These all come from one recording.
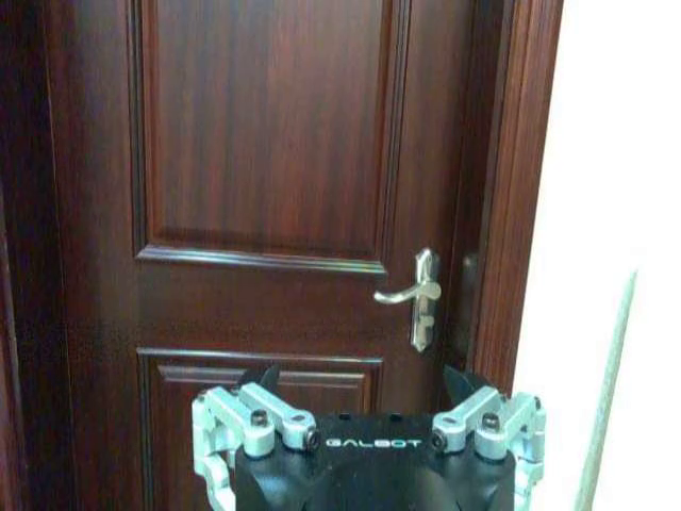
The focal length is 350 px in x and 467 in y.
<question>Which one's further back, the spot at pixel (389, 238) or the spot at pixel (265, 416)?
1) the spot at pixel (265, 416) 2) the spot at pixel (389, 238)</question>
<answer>2</answer>
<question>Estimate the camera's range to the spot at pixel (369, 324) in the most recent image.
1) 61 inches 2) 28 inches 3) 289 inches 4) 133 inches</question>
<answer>2</answer>
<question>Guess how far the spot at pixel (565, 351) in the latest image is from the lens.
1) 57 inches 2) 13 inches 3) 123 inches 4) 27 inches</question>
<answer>4</answer>
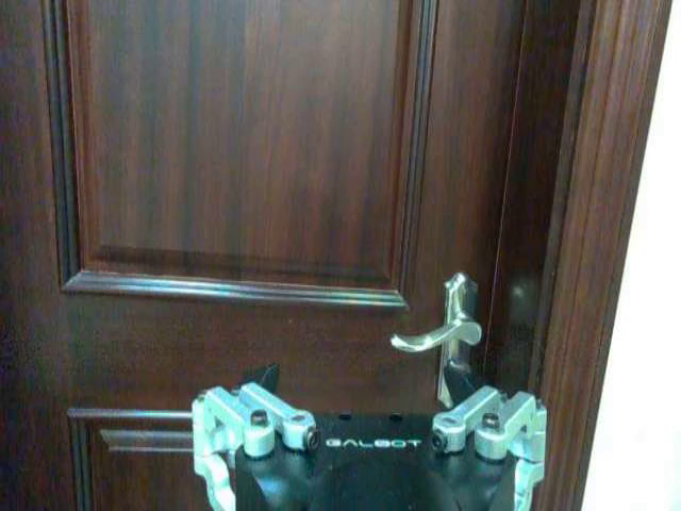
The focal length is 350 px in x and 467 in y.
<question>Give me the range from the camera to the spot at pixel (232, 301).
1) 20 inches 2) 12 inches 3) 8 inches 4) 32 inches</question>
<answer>1</answer>
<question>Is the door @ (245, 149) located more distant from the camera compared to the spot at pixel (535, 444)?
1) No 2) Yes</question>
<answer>2</answer>
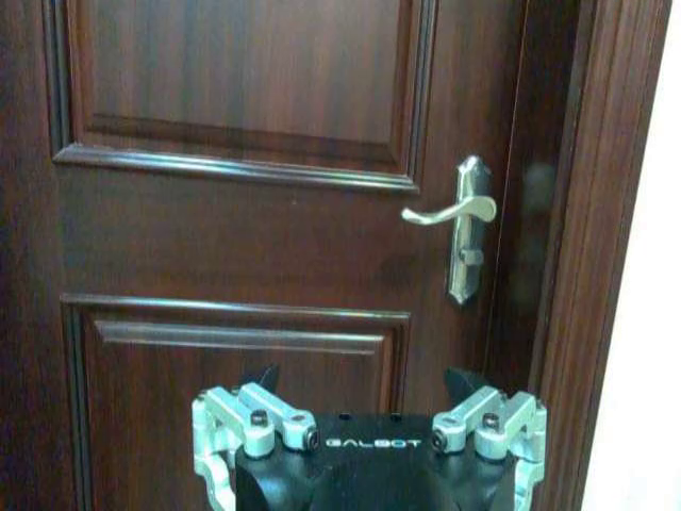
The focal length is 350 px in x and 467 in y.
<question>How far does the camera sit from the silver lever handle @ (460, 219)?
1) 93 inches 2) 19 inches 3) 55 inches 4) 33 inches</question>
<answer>2</answer>
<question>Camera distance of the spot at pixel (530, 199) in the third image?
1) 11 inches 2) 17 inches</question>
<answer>2</answer>
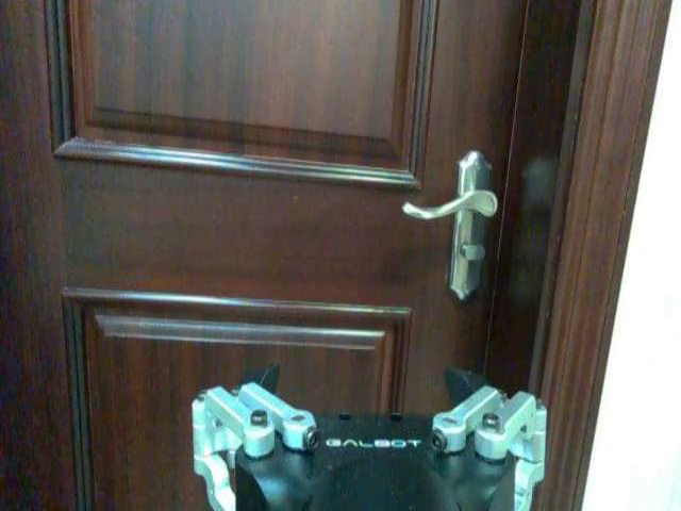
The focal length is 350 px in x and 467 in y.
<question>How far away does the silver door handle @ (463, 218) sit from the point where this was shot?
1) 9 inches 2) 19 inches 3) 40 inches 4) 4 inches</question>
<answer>2</answer>
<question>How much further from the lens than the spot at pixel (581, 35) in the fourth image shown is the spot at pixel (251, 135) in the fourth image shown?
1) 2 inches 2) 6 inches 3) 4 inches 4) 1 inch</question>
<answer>3</answer>
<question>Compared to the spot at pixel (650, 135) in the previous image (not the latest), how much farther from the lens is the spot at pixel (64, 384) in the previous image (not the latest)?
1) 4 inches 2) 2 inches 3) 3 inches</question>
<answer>3</answer>
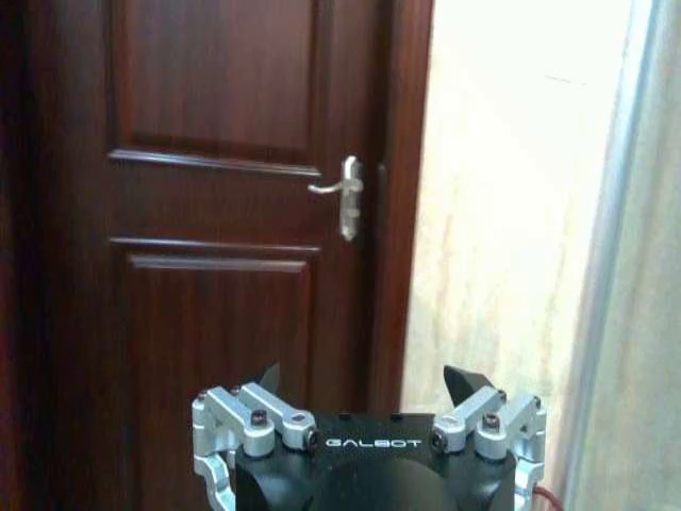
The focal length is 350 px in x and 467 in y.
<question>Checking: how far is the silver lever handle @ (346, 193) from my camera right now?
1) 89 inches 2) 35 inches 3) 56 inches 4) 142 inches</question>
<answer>2</answer>
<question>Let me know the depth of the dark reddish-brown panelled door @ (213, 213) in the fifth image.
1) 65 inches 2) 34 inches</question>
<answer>2</answer>
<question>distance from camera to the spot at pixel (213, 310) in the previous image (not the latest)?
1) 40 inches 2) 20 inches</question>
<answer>2</answer>
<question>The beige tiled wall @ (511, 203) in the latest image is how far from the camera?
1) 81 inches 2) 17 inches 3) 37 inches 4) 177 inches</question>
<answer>3</answer>
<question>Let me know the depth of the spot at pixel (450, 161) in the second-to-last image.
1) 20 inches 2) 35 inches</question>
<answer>1</answer>
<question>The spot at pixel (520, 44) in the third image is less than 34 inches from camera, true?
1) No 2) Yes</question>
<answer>2</answer>
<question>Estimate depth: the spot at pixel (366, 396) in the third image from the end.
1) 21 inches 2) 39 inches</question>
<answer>1</answer>
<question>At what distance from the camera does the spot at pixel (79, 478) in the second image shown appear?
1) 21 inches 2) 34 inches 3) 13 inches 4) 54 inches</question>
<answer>1</answer>
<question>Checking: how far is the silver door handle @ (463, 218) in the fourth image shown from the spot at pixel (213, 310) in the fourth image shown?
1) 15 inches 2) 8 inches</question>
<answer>1</answer>
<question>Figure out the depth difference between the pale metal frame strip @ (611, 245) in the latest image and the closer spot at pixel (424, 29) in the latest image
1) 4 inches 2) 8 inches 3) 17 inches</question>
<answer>2</answer>
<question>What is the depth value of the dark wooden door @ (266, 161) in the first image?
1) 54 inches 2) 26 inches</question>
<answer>2</answer>
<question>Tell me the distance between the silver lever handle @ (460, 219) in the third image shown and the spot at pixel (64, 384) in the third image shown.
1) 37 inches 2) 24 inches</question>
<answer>2</answer>
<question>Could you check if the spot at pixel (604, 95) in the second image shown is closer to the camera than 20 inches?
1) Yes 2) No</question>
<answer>1</answer>
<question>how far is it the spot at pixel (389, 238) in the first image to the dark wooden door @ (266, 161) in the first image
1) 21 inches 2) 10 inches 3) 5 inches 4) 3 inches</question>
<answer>2</answer>
